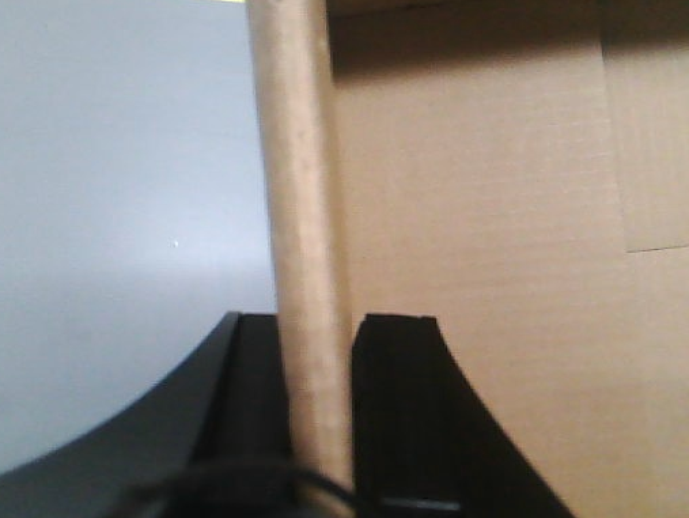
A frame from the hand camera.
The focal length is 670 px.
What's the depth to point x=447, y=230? About 30.1 cm from the camera.
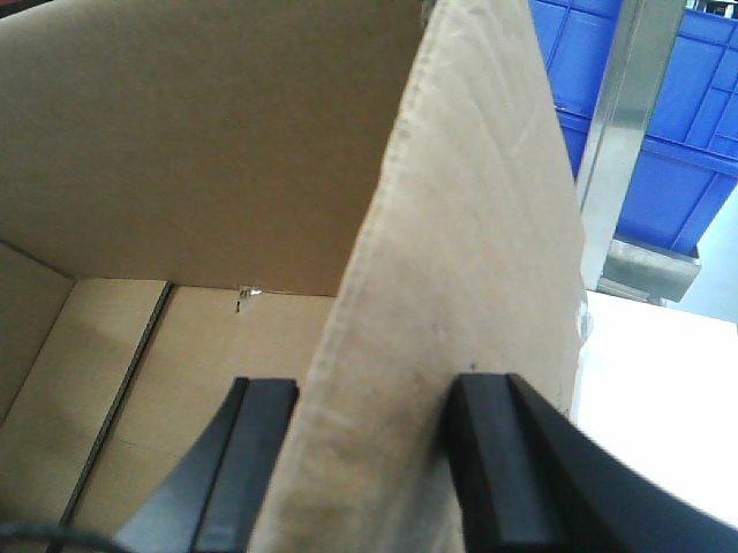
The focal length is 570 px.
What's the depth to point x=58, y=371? About 41.0 cm from the camera.
